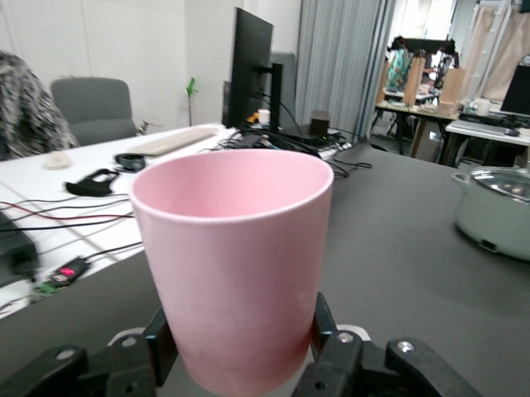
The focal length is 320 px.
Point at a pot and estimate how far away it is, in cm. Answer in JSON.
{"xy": [493, 207], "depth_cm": 66.4}
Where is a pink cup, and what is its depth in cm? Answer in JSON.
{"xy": [233, 221], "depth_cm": 7.9}
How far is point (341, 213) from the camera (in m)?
0.809
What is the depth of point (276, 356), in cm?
11.2
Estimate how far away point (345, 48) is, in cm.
230.7
